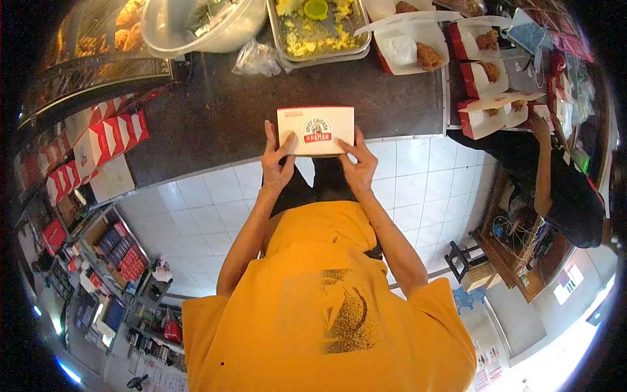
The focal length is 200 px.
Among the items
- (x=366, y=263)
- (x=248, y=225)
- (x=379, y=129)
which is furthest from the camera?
(x=379, y=129)

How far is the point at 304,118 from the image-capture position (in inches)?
17.17

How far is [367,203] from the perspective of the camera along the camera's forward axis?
46.5 cm

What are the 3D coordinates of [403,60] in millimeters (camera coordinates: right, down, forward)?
(205, -326, 377)

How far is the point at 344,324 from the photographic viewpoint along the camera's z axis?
20.3cm

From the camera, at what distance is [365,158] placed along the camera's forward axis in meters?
0.451

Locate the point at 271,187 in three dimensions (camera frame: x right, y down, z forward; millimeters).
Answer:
(-112, -18, 468)

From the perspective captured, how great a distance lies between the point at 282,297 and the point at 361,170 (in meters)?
0.320

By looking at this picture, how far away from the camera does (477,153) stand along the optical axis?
143.5 cm

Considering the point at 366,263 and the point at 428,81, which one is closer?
the point at 366,263

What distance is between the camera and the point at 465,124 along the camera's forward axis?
0.478 metres

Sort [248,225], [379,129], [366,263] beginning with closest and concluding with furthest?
[366,263] < [248,225] < [379,129]

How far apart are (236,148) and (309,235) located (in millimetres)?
315

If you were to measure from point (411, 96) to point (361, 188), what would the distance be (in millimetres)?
302

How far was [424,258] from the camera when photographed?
2.066m

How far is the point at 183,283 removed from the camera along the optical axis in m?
2.013

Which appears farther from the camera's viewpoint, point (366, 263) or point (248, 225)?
point (248, 225)

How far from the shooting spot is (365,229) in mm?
457

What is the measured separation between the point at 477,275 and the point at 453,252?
0.449 metres

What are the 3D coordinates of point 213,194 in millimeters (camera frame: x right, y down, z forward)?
(-859, -2, 1482)

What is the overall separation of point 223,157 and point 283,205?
9.01 inches

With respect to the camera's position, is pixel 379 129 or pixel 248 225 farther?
pixel 379 129

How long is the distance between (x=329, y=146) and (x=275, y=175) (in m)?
0.142
